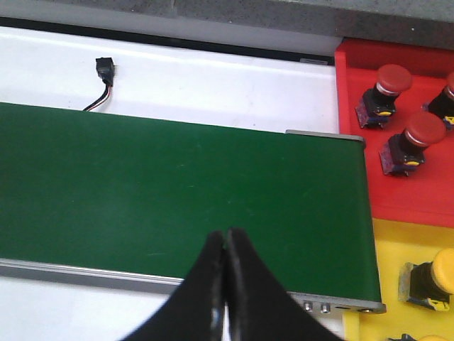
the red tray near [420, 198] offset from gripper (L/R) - Right by 20.8 cm.
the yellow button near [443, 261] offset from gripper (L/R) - Right by 16.9 cm.
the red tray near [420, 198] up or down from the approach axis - Down.
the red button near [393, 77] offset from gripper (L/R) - Right by 17.3 cm.
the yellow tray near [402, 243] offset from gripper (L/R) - Right by 17.6 cm.
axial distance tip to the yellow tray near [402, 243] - 21.0 cm.
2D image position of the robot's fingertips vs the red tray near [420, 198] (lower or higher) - Lower.
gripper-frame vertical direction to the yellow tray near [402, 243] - Down.
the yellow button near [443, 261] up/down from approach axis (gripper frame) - Down by 10.0 cm.
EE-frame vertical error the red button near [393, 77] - Up by 2.4 cm.
